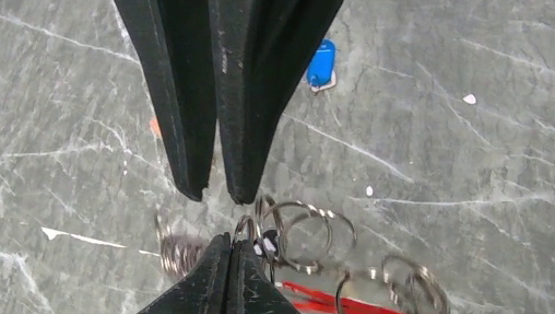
- Along the viewing direction, how far away is the surface at [322, 49]? I need it in mm.
- 437 mm
- If you measured straight from the surface at [50, 219] to the surface at [322, 49] with a ruler, what would you get? I need it in mm.
- 303 mm
- Give me the direct distance from the surface at [367, 190] to the surface at [326, 121]. I need it in mm.
- 73 mm
- From the surface at [111, 139], how far is the surface at [358, 3]? I need it in mm.
- 271 mm
- Would you say the surface at [367, 190] lies more than 550 mm from where the camera is?
- no
- how far away is the surface at [358, 3] from the camera in this shot
I need it in mm.
- 453 mm
- Work out how far the surface at [326, 121] is from the camera's viewpoint. I need it in mm.
- 405 mm
